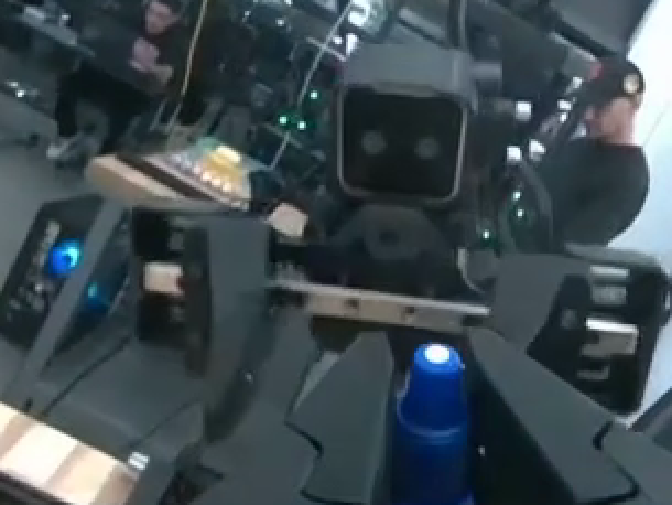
Range to point (670,146)?
Approximately 13.7 feet.
Range to point (36,36)?
Approximately 14.1 feet.
Range to point (78,113)?
Approximately 15.0 feet.
